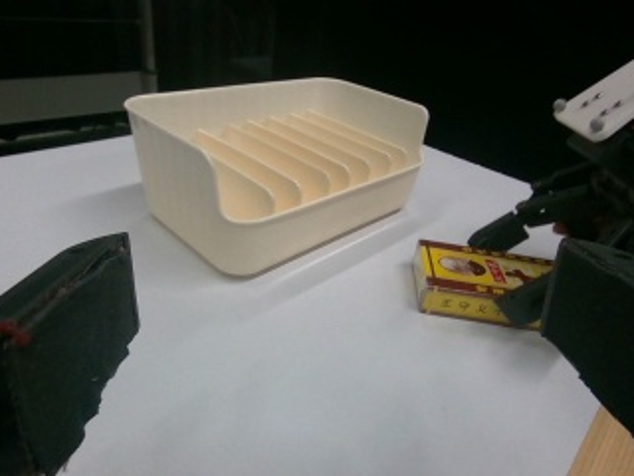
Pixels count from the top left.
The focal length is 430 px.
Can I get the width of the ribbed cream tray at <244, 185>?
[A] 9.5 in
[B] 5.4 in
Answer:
A
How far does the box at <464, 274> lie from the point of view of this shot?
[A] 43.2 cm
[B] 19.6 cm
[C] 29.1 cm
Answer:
C
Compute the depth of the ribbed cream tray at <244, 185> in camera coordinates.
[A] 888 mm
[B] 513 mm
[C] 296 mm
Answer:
C
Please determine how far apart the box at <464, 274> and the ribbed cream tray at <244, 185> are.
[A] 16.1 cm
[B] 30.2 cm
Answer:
A
